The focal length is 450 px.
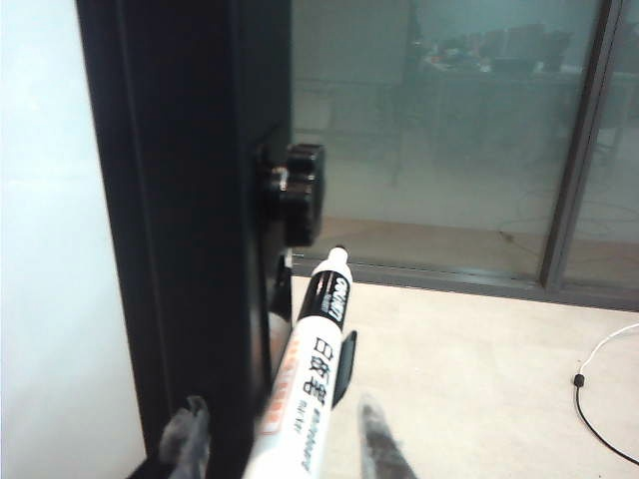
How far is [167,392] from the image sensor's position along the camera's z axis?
10.0 cm

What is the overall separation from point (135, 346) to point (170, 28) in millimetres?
66

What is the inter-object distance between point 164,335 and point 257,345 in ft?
0.06

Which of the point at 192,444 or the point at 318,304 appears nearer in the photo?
the point at 192,444

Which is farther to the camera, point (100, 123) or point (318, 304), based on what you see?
point (318, 304)

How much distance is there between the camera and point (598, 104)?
153.2 centimetres

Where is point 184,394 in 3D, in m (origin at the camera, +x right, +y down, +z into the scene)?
(-0.030, 0.033, 0.097)

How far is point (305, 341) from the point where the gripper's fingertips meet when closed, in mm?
21

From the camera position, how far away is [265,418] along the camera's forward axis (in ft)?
0.31

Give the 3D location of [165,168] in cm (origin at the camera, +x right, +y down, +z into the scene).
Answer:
(-2.6, -1.1, 7.4)

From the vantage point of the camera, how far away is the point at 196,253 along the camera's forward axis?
81mm

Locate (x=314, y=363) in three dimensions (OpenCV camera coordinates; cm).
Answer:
(-0.3, 3.0, 10.7)

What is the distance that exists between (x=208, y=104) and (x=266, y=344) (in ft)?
0.17

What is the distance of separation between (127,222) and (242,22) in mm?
43

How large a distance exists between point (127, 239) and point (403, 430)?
1.28m

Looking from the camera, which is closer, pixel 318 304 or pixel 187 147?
pixel 187 147

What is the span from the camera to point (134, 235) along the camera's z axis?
86 millimetres

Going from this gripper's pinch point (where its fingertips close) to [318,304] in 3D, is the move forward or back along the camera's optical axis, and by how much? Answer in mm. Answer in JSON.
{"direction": "forward", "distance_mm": 33}

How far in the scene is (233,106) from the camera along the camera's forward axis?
0.07 meters

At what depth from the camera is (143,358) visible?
10.0 cm

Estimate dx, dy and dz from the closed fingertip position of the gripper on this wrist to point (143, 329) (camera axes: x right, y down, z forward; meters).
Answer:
(-0.029, -0.018, 0.000)

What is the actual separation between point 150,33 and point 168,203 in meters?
0.03

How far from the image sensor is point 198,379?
0.09 metres

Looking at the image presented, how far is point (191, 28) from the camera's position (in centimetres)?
6.5
